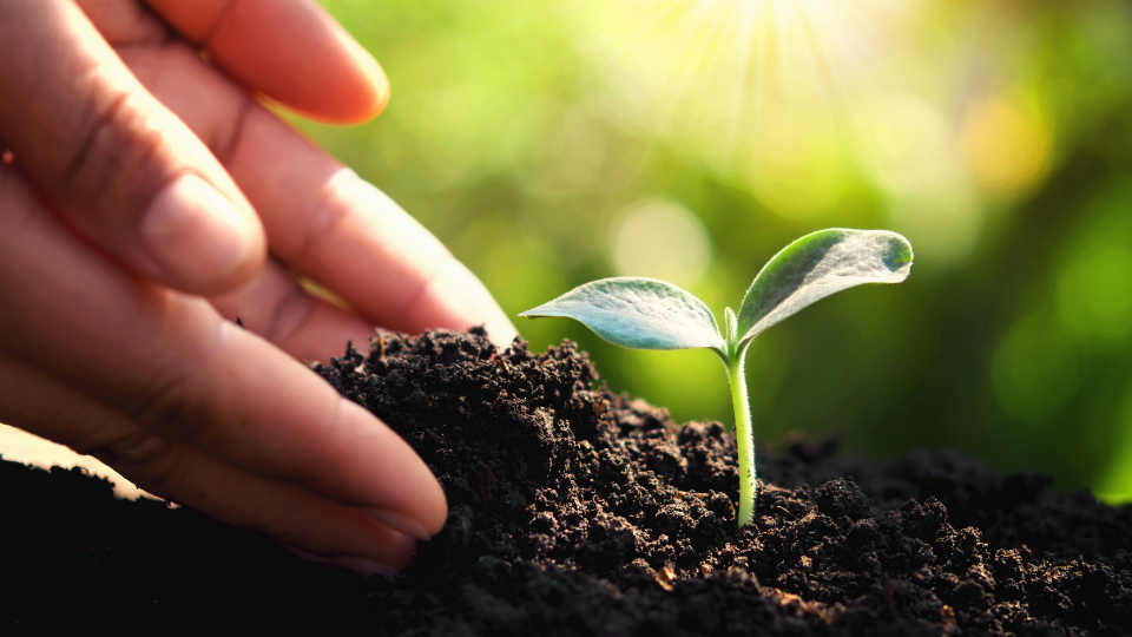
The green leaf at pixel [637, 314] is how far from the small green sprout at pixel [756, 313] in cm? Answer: 1.9
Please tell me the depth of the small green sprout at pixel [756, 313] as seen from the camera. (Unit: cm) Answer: 16.1
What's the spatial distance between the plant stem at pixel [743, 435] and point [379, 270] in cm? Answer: 8.8
